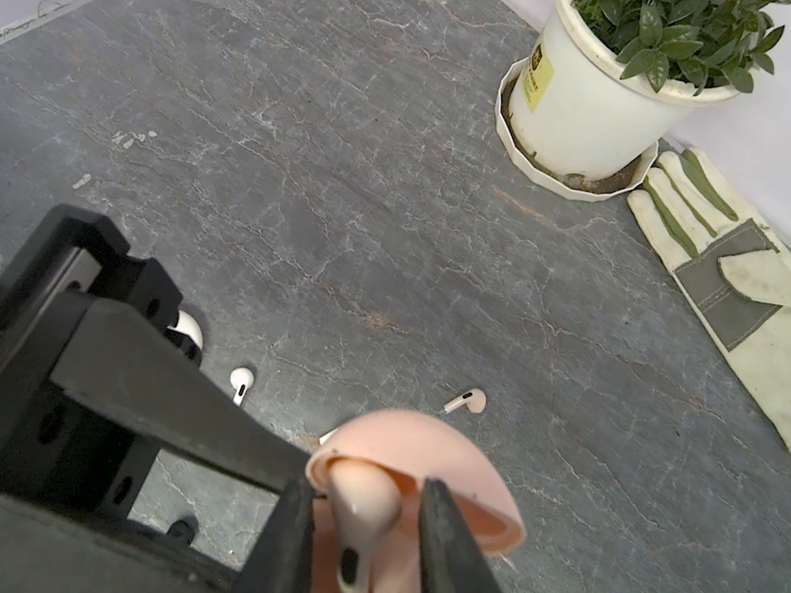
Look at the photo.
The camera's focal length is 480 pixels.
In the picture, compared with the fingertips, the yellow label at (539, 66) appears higher.
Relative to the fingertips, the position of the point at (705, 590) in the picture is lower.
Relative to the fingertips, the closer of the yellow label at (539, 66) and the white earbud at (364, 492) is the white earbud.
